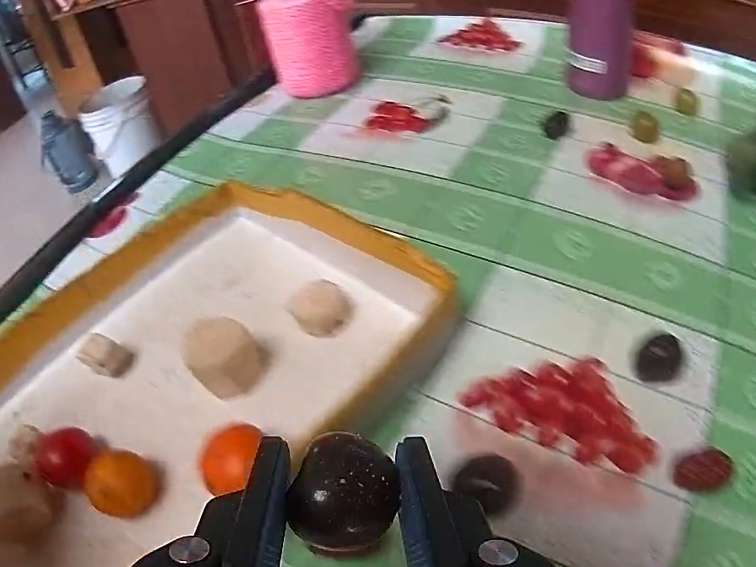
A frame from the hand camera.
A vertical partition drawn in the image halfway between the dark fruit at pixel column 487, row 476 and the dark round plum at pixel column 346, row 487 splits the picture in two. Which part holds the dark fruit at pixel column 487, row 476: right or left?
right
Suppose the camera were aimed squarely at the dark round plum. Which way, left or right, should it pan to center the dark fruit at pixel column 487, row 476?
right
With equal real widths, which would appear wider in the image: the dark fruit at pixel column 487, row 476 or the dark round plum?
the dark round plum
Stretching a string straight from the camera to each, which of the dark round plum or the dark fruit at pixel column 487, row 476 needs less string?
the dark round plum
